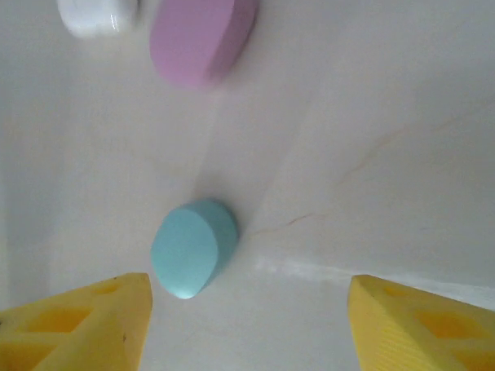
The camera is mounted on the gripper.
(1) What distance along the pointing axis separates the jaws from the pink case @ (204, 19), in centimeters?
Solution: 8.6 centimeters
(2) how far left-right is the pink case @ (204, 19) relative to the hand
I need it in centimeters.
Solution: 2.0 centimeters to the left
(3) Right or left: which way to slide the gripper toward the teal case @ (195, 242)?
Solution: left
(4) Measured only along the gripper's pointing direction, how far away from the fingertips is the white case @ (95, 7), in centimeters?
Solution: 13.4 centimeters
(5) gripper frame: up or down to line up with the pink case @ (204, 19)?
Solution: up
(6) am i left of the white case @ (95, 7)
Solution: no
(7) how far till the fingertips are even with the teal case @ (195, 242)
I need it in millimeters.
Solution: 64 millimeters
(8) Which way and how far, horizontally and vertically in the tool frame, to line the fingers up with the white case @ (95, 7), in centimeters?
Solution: 8.8 centimeters to the left, 7.6 centimeters up
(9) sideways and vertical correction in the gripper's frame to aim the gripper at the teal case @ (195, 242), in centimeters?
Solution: 2.8 centimeters to the left, 3.4 centimeters down
